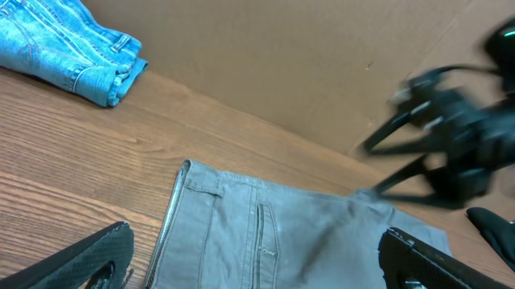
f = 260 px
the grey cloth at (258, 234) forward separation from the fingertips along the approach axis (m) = 0.160
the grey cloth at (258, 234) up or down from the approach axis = down
